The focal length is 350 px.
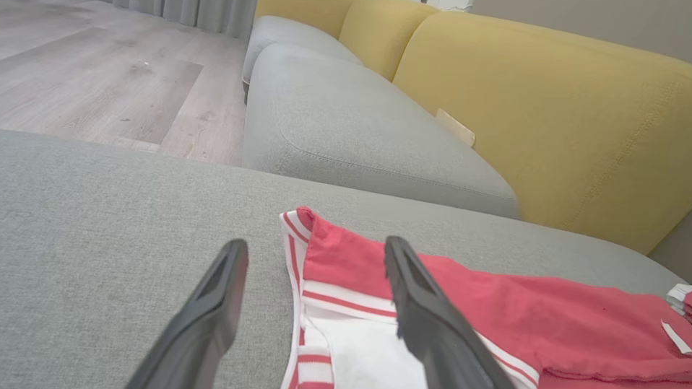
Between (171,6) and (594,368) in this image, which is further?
(171,6)

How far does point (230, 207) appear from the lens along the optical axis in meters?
0.311

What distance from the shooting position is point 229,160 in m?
1.196

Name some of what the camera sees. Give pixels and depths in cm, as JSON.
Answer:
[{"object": "garment", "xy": [501, 317], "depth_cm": 25.0}]

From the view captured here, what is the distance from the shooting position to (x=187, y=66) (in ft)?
6.715

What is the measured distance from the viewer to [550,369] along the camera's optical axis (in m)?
0.237

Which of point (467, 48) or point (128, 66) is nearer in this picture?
point (467, 48)

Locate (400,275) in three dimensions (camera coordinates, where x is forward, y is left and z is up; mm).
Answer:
(90, -14, -20)

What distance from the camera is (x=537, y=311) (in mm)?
268

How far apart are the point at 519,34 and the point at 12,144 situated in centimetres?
115.3

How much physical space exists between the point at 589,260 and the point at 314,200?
0.380 m

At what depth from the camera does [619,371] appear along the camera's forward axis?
25.9 cm

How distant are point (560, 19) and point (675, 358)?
1298 mm

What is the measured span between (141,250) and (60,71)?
5.473 ft

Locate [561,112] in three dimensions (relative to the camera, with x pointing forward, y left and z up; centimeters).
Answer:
(81.2, -46.5, 17.7)

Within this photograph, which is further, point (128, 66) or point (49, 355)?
point (128, 66)

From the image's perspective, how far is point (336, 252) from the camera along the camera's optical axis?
0.756 feet

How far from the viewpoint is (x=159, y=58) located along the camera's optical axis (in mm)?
2001
